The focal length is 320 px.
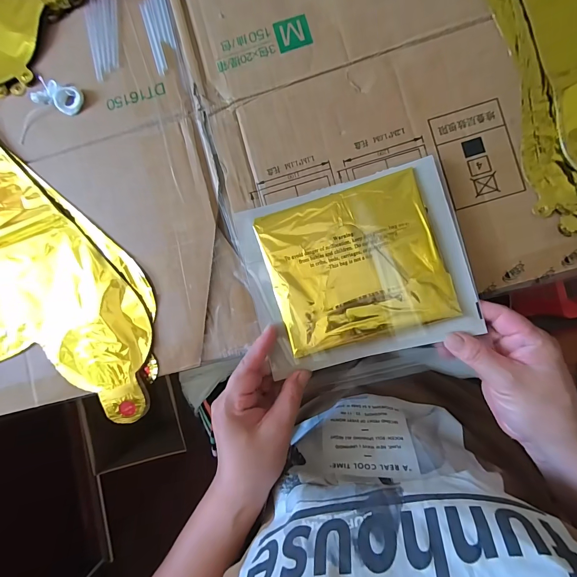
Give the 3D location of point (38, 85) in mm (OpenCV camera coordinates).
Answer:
(-275, -224, 357)

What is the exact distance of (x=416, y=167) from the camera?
0.970ft

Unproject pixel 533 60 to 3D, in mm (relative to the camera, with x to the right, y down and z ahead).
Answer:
(225, -209, 298)

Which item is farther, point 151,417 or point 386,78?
point 151,417

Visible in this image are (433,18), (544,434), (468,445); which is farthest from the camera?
(468,445)

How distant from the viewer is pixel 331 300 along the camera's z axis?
29.7 centimetres

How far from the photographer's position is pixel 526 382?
24.3cm

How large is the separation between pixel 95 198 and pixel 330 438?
1.133 feet

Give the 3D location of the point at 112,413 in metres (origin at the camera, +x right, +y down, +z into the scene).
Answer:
(-0.169, 0.120, 0.312)

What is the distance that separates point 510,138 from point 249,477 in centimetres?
37.6

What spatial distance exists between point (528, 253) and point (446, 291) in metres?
0.090

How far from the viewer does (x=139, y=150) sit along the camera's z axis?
334 millimetres

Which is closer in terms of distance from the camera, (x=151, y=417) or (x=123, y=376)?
(x=123, y=376)

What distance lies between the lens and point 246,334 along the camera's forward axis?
32.1 cm

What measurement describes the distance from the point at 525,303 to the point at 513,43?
487 mm

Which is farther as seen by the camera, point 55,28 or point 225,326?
point 55,28

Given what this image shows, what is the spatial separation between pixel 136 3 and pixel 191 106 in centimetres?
13.5

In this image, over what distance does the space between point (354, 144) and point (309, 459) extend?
0.307 meters

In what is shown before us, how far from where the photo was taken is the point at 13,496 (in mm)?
832

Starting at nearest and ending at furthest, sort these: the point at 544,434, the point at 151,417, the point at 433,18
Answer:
the point at 544,434 < the point at 433,18 < the point at 151,417

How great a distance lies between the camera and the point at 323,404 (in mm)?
397

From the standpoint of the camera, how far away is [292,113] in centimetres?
31.9

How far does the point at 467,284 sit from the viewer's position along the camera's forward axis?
0.919 ft
